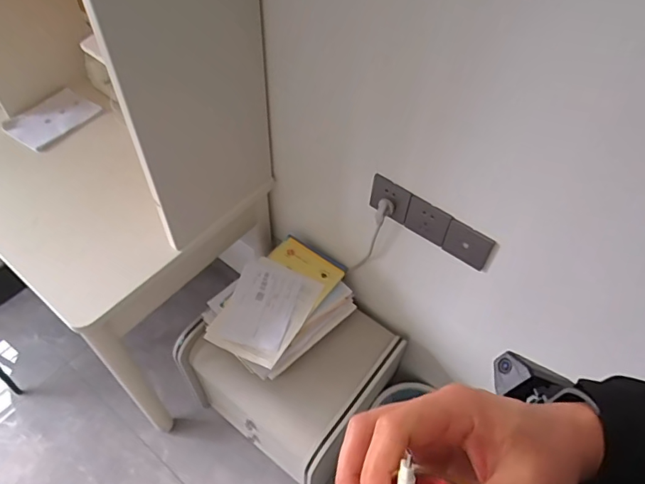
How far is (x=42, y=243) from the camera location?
3.258 ft

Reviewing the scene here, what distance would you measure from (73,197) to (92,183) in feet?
0.169

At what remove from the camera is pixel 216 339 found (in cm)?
102.7

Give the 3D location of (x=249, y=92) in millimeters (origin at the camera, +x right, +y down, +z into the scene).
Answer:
(-160, -327, 1045)

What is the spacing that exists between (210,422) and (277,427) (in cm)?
44.3

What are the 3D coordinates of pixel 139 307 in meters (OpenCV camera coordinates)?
(-0.383, 0.137, 0.995)

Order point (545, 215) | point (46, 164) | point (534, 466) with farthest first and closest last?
point (46, 164) > point (545, 215) > point (534, 466)

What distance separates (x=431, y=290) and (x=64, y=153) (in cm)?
90.7

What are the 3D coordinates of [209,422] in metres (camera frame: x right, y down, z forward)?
(-0.353, 0.563, 1.490)

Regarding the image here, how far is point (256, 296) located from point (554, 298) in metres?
0.615

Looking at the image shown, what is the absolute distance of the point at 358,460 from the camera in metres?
0.276

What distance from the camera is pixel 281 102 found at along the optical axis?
37.61 inches

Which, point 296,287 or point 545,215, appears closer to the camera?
point 545,215

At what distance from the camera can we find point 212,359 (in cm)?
113.7

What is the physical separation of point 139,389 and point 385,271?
676 millimetres

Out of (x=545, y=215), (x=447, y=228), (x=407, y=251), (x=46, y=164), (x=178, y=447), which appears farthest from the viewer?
(x=178, y=447)

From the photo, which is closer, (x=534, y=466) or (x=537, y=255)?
(x=534, y=466)

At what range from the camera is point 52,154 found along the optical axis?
113.3 cm

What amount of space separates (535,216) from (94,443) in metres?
1.357

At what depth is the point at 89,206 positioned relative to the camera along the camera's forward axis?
1.044 m

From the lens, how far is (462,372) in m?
1.129

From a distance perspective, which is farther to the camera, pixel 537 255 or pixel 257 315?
pixel 257 315

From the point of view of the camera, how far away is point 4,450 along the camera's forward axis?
1.400 metres
